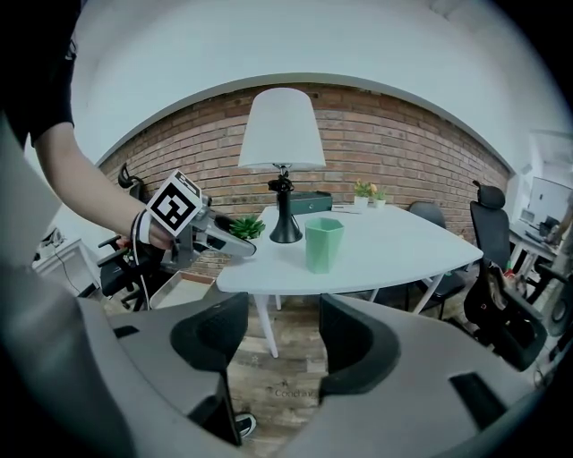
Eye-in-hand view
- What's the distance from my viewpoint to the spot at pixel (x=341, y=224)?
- 222 mm
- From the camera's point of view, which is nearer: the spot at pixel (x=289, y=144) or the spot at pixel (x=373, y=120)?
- The spot at pixel (x=289, y=144)
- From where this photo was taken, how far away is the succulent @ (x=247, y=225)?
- 264 mm
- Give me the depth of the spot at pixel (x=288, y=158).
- 234 mm
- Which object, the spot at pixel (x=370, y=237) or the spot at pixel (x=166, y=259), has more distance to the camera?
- The spot at pixel (x=370, y=237)
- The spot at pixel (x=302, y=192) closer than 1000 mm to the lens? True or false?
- True
